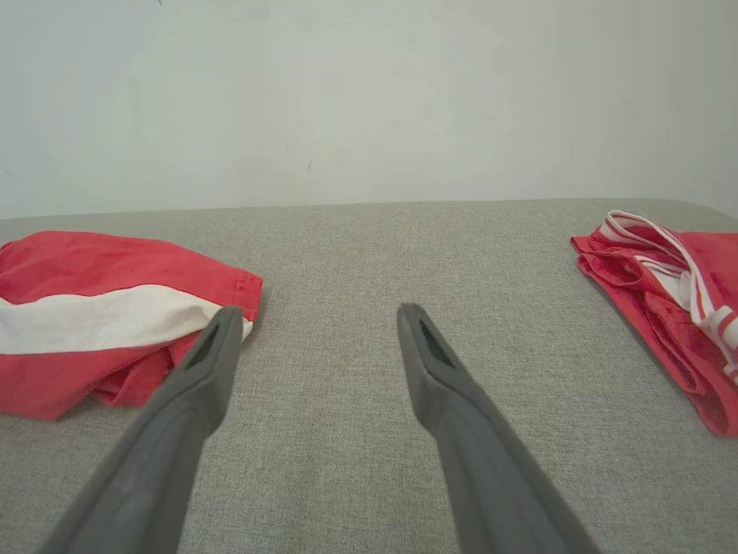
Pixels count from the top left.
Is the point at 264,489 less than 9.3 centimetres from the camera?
No
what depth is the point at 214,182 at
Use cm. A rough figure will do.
66
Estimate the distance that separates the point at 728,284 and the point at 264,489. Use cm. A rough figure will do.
30
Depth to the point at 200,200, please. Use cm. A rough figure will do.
67
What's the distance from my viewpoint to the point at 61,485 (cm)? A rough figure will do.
17
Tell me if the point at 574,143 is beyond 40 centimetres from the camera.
Yes
